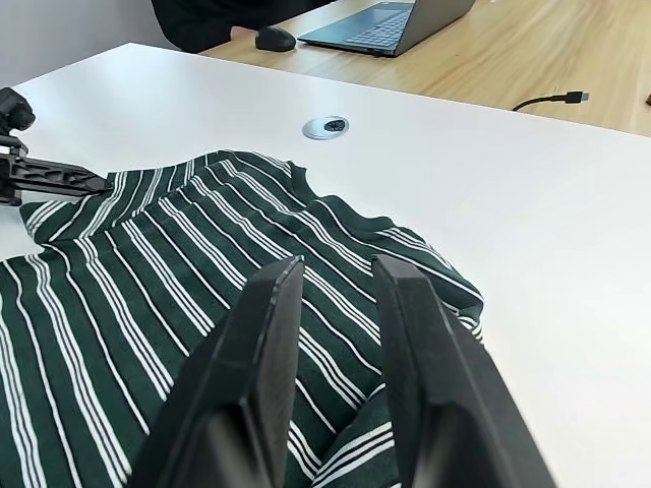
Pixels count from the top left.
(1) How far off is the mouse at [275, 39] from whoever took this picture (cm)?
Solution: 64.2 cm from the camera.
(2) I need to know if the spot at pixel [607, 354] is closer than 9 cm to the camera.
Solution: Nope.
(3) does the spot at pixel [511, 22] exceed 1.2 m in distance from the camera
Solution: Nope.
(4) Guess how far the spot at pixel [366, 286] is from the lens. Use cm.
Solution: It's 21.8 cm away.
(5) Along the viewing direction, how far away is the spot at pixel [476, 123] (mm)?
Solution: Its depth is about 359 mm.
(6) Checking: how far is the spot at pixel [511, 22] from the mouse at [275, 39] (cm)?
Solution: Somewhere around 47.3 cm.
